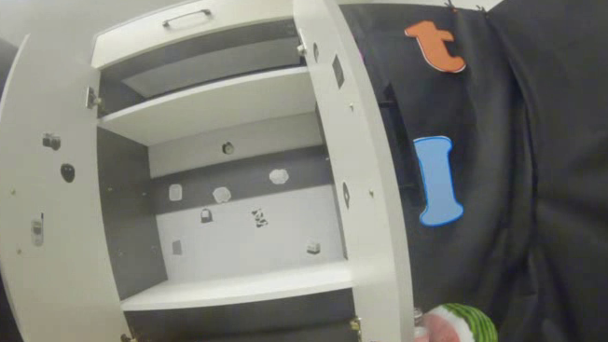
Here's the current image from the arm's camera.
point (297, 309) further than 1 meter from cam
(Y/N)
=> N.
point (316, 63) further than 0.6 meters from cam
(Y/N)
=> N.
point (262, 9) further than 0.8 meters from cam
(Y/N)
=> N.
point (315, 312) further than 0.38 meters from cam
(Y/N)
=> Y.
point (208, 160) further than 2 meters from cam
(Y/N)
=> N.
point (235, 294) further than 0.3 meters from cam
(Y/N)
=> Y.
